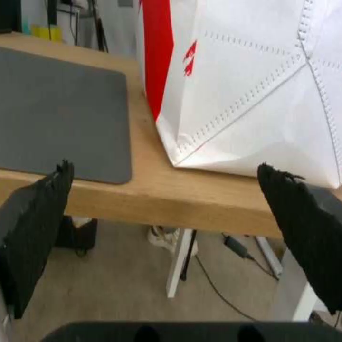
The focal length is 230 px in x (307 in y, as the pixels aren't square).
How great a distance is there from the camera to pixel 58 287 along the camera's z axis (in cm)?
95.8

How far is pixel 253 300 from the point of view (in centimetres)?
122.8

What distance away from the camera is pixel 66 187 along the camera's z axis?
0.115 meters

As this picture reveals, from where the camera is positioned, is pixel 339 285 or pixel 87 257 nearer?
pixel 339 285

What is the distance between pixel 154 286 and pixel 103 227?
1.312ft

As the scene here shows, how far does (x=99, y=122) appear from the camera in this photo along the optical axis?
27.5 cm

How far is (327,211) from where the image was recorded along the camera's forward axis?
92mm

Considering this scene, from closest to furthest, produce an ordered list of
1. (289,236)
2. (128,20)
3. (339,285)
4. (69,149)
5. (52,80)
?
(339,285) < (289,236) < (69,149) < (52,80) < (128,20)

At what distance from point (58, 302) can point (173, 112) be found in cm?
94.7

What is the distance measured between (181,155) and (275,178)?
0.381 feet

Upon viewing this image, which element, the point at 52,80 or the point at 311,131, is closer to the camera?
the point at 311,131

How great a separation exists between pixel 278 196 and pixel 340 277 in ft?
0.121

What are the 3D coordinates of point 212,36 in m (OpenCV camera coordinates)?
(0.035, -0.087, 0.203)

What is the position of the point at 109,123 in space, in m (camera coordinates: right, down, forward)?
(-0.077, -0.044, 0.279)

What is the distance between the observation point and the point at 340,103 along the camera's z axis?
9.12 inches

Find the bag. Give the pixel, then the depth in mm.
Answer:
(254, 86), 215 mm

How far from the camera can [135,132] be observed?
0.919ft

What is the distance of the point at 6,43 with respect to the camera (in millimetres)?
504
